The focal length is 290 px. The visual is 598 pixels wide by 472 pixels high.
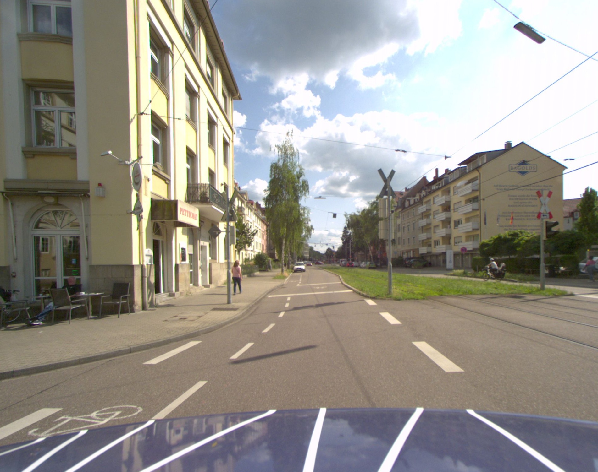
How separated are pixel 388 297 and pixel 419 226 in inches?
2069

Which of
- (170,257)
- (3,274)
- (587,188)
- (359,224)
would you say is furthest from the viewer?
(359,224)

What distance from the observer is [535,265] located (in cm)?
2253

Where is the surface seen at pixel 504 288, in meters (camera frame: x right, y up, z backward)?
(10.47, -2.65, -13.48)

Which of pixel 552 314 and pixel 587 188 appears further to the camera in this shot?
pixel 587 188

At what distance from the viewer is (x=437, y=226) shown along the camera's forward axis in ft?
173

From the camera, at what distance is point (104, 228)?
964 centimetres

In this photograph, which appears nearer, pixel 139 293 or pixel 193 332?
pixel 193 332

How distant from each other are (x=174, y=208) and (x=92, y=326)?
179 inches

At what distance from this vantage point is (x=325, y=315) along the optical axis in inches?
354

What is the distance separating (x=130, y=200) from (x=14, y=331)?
462 cm

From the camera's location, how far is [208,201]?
566 inches

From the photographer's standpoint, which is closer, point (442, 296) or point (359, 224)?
point (442, 296)

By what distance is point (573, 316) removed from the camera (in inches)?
274

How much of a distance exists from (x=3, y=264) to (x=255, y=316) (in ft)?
25.3

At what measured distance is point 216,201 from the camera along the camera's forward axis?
15489 millimetres

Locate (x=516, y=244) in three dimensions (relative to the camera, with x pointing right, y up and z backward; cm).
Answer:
(1987, -78, -2446)

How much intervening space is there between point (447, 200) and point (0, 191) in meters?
51.7

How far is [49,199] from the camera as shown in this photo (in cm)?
956

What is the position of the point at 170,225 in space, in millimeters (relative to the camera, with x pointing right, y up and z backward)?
(-5338, 386, -12750)

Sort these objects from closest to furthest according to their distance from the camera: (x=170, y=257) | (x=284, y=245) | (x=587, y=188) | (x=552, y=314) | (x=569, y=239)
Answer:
(x=552, y=314) → (x=170, y=257) → (x=569, y=239) → (x=284, y=245) → (x=587, y=188)

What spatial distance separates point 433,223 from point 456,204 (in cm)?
843

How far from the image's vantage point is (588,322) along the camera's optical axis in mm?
6234
